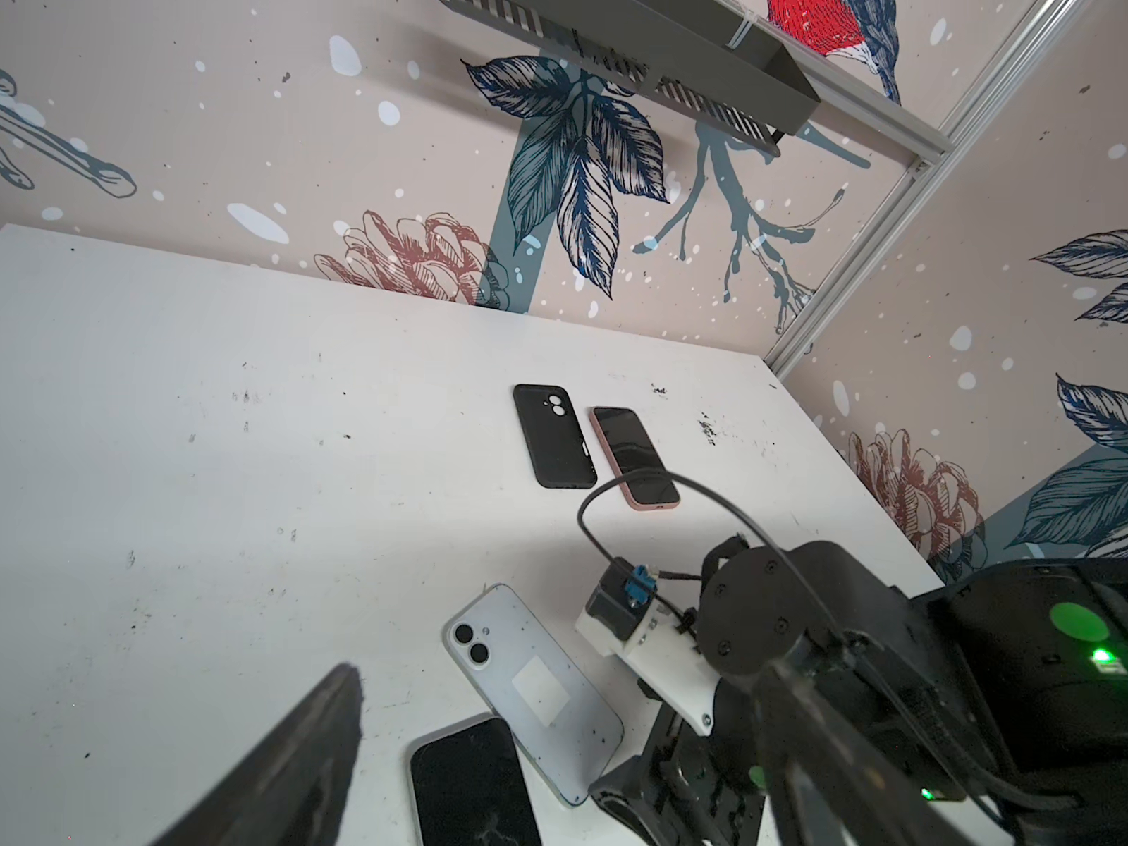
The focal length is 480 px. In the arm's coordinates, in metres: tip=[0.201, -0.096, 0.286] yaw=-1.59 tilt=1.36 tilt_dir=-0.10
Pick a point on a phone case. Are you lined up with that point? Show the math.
Phone case: pixel (528, 679)
Where the gripper would land if it went straight down: below the image
Offset right in the image ≈ 0.089 m
Offset up in the image ≈ 0.122 m
Image right, in the arm's axes = (cos(yaw), sin(yaw)) = (cos(-1.59), sin(-1.59)) = (-0.019, -1.000)
Image up, in the arm's axes = (-sin(yaw), cos(yaw)) = (1.000, -0.019)
Move = offset right · image right + offset up · image up = 0.089 · (-0.019, -1.000) + 0.122 · (1.000, -0.019) = (0.120, -0.091) m
Goal = tip + move = (0.201, -0.096) + (0.120, -0.091) = (0.321, -0.187) m
Distance to move = √(0.120² + (-0.091)²) = 0.151 m
Lined up (within 0.02 m)? 0.151 ≥ 0.02, so no
